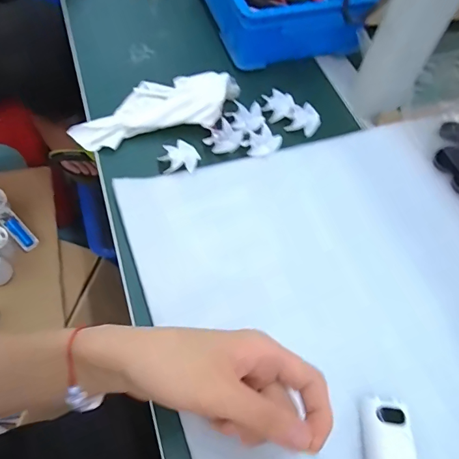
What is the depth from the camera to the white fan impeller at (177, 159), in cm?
41.1
